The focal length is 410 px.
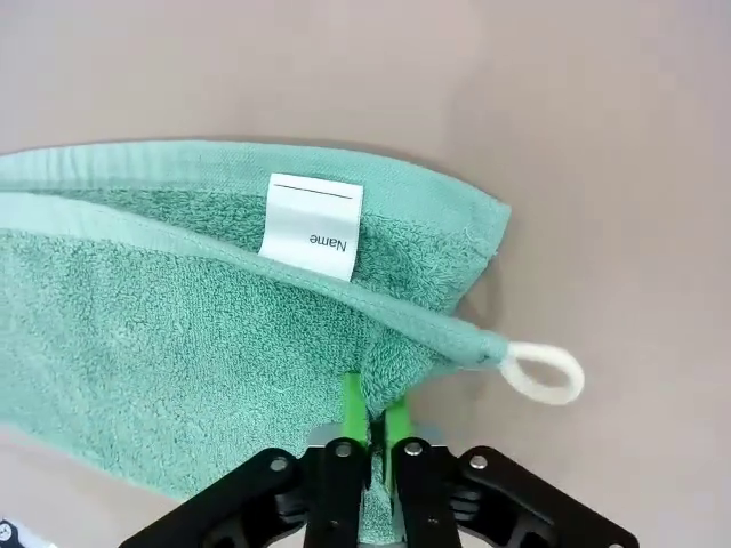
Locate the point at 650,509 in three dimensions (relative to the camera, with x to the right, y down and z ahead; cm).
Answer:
(16.6, 13.3, 17.5)

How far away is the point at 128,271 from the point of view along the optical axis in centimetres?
13.9

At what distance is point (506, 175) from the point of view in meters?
0.12

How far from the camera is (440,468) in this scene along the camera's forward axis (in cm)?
9.3

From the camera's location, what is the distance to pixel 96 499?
23.4 cm

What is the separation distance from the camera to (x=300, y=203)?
129mm

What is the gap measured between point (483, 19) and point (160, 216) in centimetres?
12.5

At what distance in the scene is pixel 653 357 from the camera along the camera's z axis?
0.458 ft

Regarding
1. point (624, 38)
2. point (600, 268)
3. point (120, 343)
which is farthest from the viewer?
point (120, 343)

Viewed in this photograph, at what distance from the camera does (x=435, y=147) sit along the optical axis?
0.12 m

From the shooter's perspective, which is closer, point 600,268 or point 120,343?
point 600,268

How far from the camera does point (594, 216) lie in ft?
0.41

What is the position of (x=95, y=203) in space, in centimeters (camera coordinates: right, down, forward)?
(-10.4, -3.0, 13.3)

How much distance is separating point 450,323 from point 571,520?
2.71 inches

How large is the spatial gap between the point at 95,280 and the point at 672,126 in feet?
0.73

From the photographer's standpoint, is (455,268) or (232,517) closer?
(232,517)

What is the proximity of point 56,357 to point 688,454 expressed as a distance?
325 millimetres
